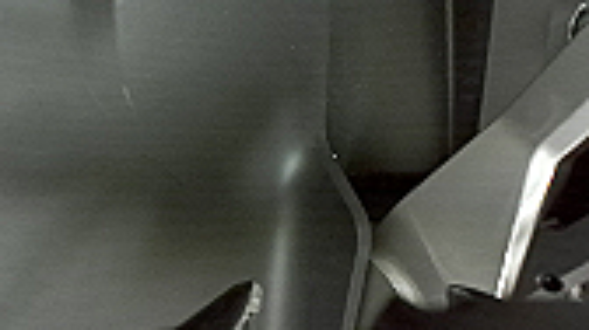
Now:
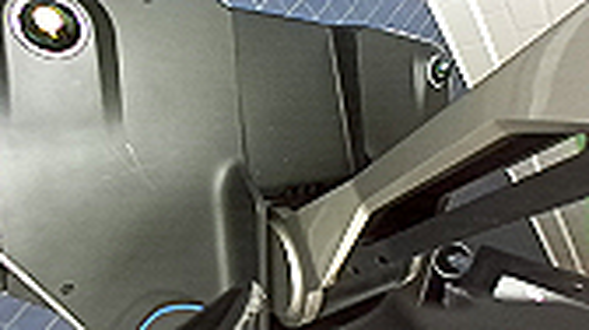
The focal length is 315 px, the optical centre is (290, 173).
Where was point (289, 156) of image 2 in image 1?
[376, 127]
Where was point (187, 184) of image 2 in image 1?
[233, 167]
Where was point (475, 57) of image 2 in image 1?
hidden
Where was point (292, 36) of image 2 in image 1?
out of view
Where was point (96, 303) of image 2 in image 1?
out of view
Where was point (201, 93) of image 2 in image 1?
out of view
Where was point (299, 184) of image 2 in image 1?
[384, 171]
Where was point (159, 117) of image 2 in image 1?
[191, 28]
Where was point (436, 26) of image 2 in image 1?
out of view
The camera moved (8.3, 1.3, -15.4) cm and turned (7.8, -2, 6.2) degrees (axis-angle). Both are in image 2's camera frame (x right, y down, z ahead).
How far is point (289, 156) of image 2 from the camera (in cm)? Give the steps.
Same point in image 1: (376, 127)
Lens distortion: small
Without the rotation = (376, 127) rotated by (-7.8, 2, -6.2) degrees = (384, 160)
Disparity in x = 384 - 289 = 95 px
Pixels from centre = 384 - 290 = 94 px
Depth = (focal length × move right - pixels from centre × move ahead) / disparity = (315 × 8.3 - 94 × (-15.4)) / 95 = (2614.5 - (-1447.6)) / 95 = 4062.1 / 95 = 42.8 cm
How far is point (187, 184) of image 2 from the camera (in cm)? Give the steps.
Same point in image 1: (233, 167)
Lens distortion: small
Without the rotation = (233, 167) rotated by (-7.8, 2, -6.2) degrees = (246, 216)
Disparity in x = 246 - 187 = 59 px
Pixels from centre = 246 - 290 = -44 px
Depth = (focal length × move right - pixels from centre × move ahead) / disparity = (315 × 8.3 - (-44) × (-15.4)) / 59 = (2614.5 - 677.6) / 59 = 1936.9 / 59 = 32.8 cm
